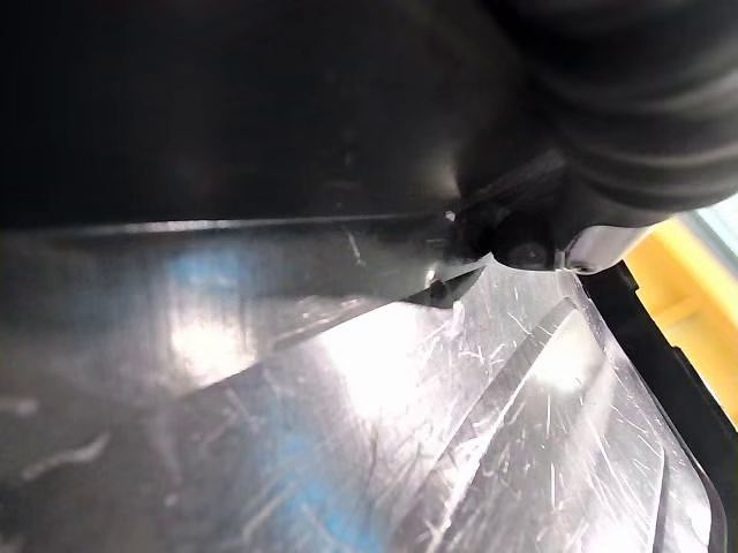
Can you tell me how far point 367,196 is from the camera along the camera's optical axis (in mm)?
67

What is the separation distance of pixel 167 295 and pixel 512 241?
8.1 centimetres

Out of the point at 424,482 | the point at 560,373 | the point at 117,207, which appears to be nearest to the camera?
the point at 117,207

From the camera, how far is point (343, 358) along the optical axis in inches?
2.65

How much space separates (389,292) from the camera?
0.082 metres

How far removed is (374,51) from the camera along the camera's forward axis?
39 mm

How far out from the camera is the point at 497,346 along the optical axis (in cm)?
11.3

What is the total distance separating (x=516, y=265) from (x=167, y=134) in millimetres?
87

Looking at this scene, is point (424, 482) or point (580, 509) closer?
point (424, 482)

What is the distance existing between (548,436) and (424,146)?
0.099 m

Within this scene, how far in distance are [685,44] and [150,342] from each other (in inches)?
2.74

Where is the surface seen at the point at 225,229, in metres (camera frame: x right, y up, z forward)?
(-0.025, 0.010, 0.058)

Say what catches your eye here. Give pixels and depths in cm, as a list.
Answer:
- housing (345, 403): 6.4 cm

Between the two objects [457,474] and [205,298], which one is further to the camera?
[457,474]

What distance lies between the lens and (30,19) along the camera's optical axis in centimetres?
2.9

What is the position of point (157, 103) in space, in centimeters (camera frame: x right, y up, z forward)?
(-2.3, 1.9, 3.7)

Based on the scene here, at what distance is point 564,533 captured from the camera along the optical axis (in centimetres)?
10.1

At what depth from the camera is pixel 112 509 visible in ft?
0.126
